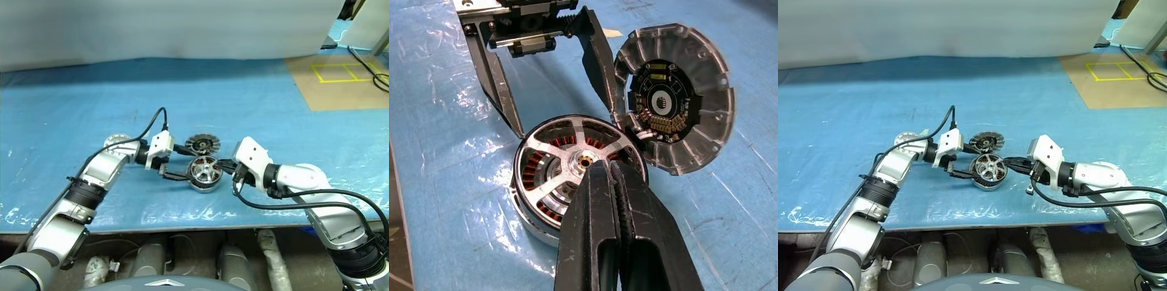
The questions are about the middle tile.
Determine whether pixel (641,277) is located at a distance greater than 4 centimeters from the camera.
Yep.
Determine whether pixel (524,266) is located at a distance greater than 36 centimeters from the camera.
Nope.
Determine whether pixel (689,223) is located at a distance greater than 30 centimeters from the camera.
Nope.
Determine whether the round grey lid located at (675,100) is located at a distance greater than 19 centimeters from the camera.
Nope.
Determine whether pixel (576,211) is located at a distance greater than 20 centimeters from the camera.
Nope.
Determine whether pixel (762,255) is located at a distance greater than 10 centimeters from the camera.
Yep.
